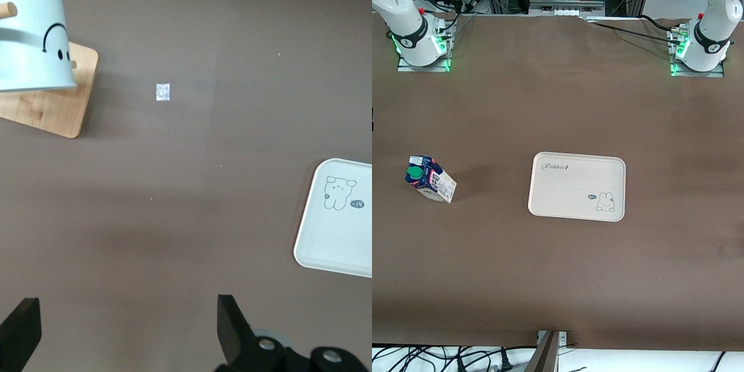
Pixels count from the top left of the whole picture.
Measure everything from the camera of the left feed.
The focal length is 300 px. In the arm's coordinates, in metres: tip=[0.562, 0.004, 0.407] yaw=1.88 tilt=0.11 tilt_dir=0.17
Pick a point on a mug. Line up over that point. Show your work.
Mug: pixel (16, 46)
Where the gripper would land: (147, 179)
Offset right in the picture: about -0.104 m
Offset up in the picture: about 0.165 m
Picture right, in the arm's axes = (cos(yaw), sin(yaw)) = (cos(1.88), sin(1.88)) = (-0.304, 0.953)
Picture up, in the arm's axes = (-sin(yaw), cos(yaw)) = (-0.953, -0.304)
Move = offset right * picture right + offset up * picture up = -0.104 * (-0.304, 0.953) + 0.165 * (-0.953, -0.304) = (-0.126, -0.149) m
Goal = tip + move = (0.562, 0.004) + (-0.126, -0.149) = (0.436, -0.145) m
Length of the move = sqrt((-0.126)^2 + (-0.149)^2) = 0.195 m
Lined up before the move (within 0.02 m)? 0.195 >= 0.02, so no
